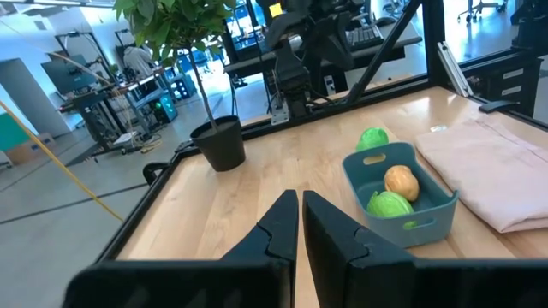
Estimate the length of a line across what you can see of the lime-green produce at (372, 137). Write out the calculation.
True span ≈ 4.9 cm
Opposite edges: (359, 141), (386, 134)
Span in the image = √((386 − 359)² + (141 − 134)²) = 28 px
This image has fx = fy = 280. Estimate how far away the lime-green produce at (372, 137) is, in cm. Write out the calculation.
Depth = focal length × true span / span in the image = 280 × 4.9 / 28 = 49.0 cm
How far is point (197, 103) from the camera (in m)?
5.451
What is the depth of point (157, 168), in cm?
73.5
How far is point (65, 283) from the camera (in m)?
1.893
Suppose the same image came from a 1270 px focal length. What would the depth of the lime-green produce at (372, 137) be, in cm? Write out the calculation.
Depth = focal length × true span / span in the image = 1270 × 4.9 / 28 = 222.2 cm
